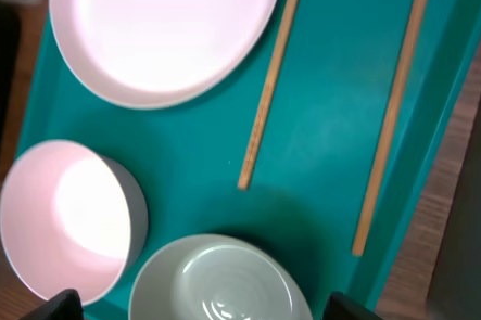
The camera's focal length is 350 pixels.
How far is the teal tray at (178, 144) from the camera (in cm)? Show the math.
Physical span ~ 30.7 cm
Opposite edges: (22, 126), (426, 178)
Span in the image = sqrt((426 - 22)**2 + (178 - 126)**2) = 407 px
Depth = focal length * physical span / span in the image = 350 * 30.7 / 407 = 26.4 cm
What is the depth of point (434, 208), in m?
0.21
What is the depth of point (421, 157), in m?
0.20
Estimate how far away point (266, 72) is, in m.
0.24
